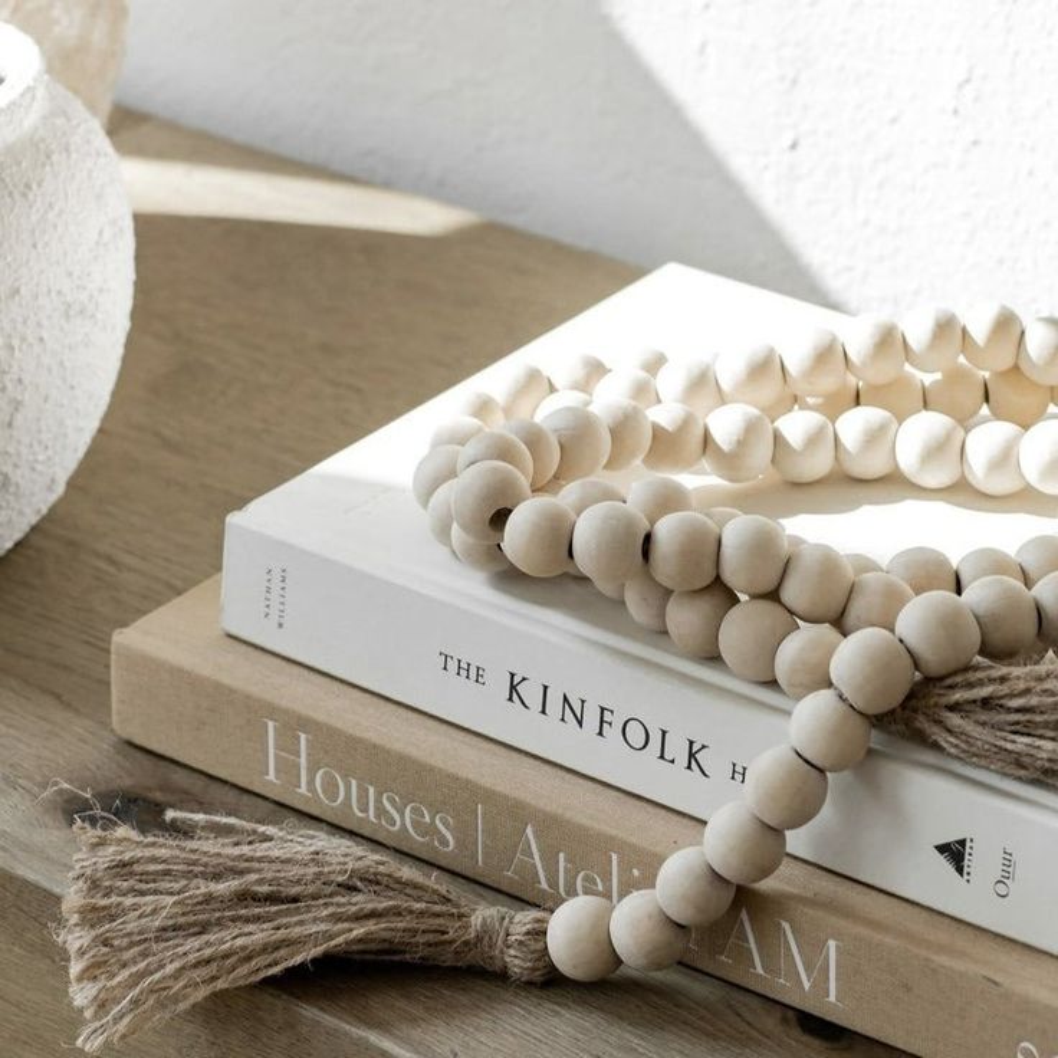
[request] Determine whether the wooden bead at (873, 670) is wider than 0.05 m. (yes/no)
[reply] no
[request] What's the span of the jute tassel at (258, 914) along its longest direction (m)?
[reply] 0.119
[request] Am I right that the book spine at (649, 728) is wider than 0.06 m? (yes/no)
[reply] no
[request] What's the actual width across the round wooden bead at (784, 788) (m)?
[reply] 0.020
